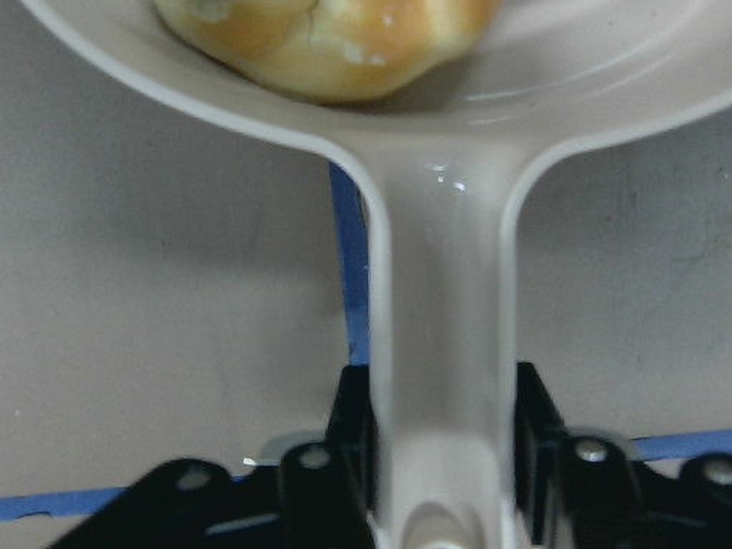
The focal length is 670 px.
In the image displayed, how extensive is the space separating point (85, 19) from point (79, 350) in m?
0.116

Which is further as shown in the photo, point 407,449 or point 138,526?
point 407,449

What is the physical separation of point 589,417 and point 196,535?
0.170 m

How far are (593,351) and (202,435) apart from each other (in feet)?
0.448

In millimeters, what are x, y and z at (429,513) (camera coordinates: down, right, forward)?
(50, 13, 141)

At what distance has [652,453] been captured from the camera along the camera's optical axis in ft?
0.776

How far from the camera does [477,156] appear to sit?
141mm

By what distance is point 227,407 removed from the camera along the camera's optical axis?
22.9cm

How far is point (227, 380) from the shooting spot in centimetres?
22.6

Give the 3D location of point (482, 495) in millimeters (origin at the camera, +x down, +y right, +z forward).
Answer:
(46, 24, 138)

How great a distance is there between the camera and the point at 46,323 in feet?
0.719

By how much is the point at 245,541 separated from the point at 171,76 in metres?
0.097

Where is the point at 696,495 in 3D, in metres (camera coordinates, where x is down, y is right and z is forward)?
(0.034, 0.051, 0.101)

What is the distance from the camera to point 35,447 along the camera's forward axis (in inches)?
9.08

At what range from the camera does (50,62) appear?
0.196 metres

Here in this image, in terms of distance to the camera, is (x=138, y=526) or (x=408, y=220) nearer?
(x=138, y=526)

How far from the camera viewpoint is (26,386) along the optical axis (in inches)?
8.84

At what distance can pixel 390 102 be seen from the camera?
17.2cm

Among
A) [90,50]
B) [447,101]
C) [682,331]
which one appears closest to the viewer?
[90,50]

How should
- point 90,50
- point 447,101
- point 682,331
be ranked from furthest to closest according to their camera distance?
1. point 682,331
2. point 447,101
3. point 90,50

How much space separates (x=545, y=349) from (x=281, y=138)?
0.128 metres

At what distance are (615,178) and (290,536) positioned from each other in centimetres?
16.1

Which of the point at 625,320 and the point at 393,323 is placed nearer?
the point at 393,323
